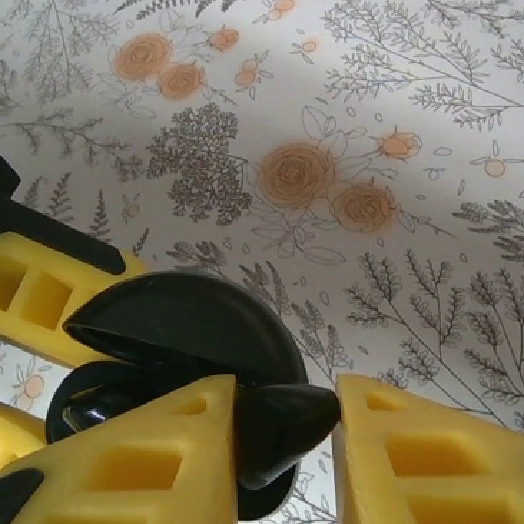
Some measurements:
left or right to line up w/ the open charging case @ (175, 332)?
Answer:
The answer is left.
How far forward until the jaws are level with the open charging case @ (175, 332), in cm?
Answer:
Looks like 0.9 cm.
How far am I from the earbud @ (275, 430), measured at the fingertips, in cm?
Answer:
I estimate 1.0 cm.
